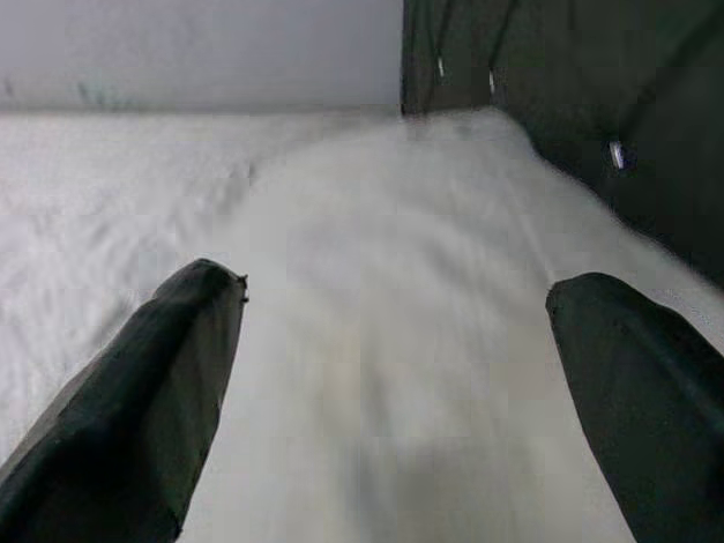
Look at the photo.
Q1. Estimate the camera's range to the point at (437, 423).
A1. 145 millimetres

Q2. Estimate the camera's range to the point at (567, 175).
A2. 395 millimetres

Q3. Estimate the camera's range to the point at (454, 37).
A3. 699 millimetres

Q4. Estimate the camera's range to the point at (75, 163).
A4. 922 millimetres

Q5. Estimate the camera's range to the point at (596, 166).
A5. 353 millimetres

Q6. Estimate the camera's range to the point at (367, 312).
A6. 189 millimetres

